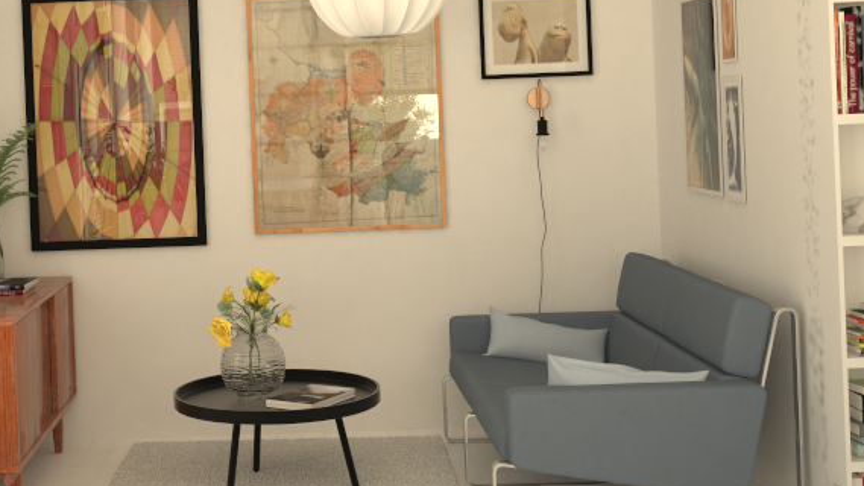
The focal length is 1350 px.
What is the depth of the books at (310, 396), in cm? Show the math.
Edge pixels: (267, 397), (354, 397)
Real size ~ 31.7 cm
Apparent size = 354 - 267 = 87 px
Depth = focal length * real size / apparent size = 1350 * 31.7 / 87 = 491.9 cm
